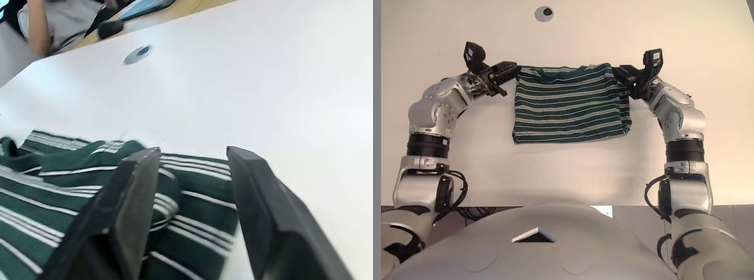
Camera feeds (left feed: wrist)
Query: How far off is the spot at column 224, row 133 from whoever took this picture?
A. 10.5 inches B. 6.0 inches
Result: B
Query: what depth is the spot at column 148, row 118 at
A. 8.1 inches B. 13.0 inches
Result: A
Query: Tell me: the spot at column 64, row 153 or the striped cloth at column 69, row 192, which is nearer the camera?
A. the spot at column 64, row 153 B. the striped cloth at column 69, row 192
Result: B
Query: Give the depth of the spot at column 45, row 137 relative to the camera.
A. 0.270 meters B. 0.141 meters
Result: A
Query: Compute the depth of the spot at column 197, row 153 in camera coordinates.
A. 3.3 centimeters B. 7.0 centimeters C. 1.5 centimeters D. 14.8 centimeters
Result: D
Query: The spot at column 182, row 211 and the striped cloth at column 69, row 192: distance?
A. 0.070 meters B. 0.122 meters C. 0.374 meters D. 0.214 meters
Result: B
